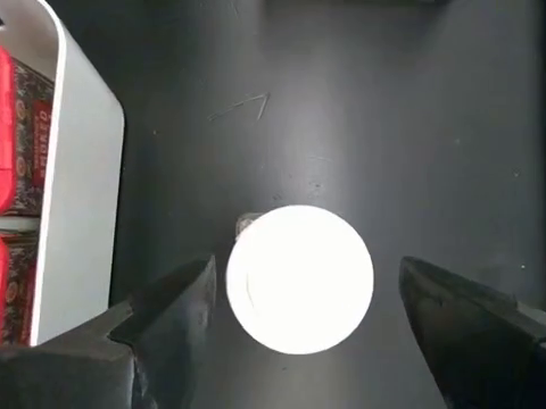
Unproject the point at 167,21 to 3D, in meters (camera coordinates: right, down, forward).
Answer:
(-0.068, -0.119, 0.238)

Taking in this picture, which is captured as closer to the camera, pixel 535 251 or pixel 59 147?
pixel 59 147

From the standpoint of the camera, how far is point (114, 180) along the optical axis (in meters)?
0.204

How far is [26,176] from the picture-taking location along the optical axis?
5.76 inches

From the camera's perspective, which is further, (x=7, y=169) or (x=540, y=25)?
(x=540, y=25)

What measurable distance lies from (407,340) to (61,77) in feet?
0.735

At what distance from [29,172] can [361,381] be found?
0.205 metres

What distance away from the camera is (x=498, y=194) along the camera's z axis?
235mm

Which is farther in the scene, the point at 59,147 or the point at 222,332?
the point at 222,332

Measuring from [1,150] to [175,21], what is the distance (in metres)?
0.146

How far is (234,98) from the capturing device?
235 millimetres

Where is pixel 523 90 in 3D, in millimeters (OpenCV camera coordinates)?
(167, -76, 243)

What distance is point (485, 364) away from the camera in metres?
0.069

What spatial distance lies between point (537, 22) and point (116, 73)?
28.2 cm

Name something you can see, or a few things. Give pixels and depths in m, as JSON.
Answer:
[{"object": "white-lidded jar", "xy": [298, 278], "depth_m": 0.115}]

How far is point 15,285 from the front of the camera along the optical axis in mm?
141

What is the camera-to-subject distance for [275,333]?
0.374 ft

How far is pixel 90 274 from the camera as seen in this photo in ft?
0.586
